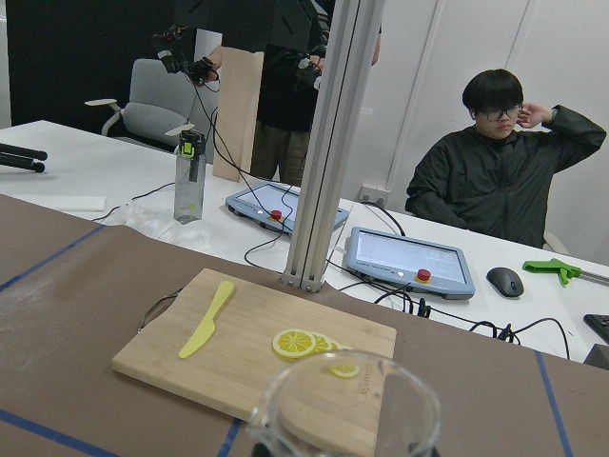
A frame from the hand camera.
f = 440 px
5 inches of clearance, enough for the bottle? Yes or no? Yes
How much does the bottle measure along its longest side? Approx. 9 inches
